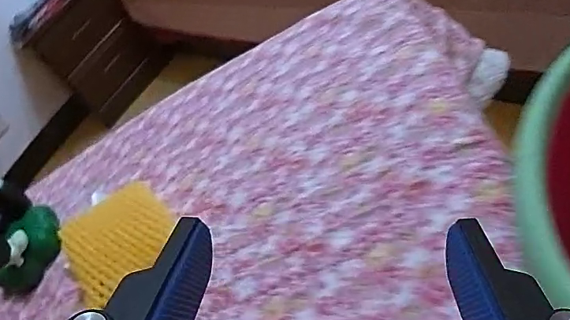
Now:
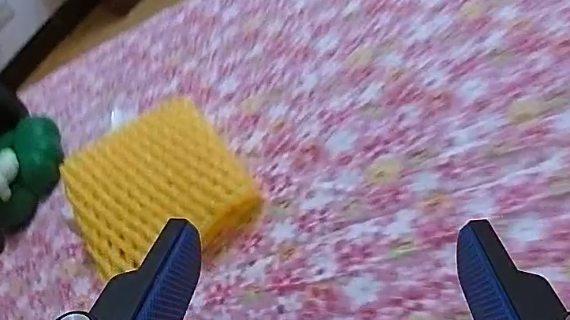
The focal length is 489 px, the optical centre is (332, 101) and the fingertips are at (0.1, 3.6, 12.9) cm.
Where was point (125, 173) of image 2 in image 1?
[103, 232]
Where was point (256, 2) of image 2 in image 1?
[193, 108]
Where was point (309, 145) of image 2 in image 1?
[219, 204]
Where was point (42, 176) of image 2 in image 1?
[46, 247]
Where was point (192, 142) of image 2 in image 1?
[150, 210]
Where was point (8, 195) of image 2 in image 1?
[21, 262]
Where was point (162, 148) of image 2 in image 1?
[126, 215]
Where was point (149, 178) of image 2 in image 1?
[124, 236]
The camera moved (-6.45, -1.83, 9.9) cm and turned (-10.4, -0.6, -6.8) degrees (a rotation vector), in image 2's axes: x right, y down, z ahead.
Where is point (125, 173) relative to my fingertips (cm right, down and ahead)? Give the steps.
In image 1: (103, 232)
Lens distortion: too large to triangulate
Depth by eye ≈ 21.1 cm
Right of the camera ≈ -9.6 cm
Down from the camera ≈ 3.3 cm
From the fingertips = (right, down, depth) − fingertips = (-9.6, 3.3, 21.1) − (0.1, 3.6, 12.9) = (-9.7, -0.3, 8.2) cm
Between the fingers? no
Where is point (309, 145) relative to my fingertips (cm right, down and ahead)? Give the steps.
In image 1: (219, 204)
Lens distortion: too large to triangulate
Depth by eye ≈ 21.9 cm
Right of the camera = (x − centre x) × depth / focal length = (309 − 332) × 21.9 / 489 = -1.0 cm
Down from the camera = (y − centre y) × depth / focal length = (145 − 101) × 21.9 / 489 = 2.0 cm
From the fingertips = (right, down, depth) − fingertips = (-1.0, 2.0, 21.9) − (0.1, 3.6, 12.9) = (-1.1, -1.6, 9.0) cm
Between the fingers? no
